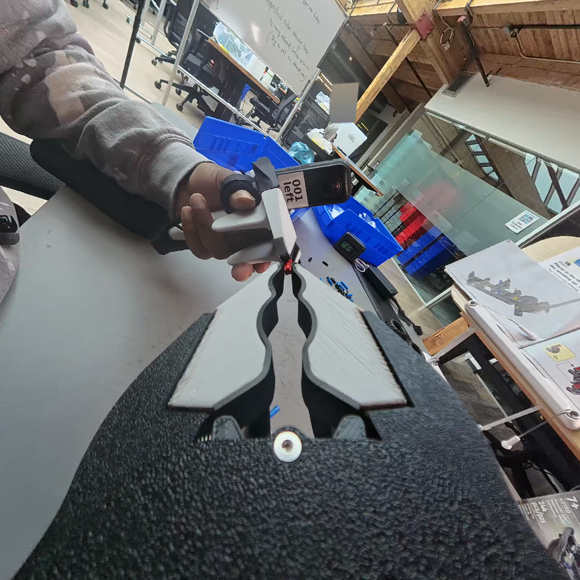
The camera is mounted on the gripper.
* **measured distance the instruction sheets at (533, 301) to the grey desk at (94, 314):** 61cm
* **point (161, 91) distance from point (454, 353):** 387cm
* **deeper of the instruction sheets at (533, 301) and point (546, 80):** point (546, 80)
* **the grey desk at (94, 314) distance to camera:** 20cm
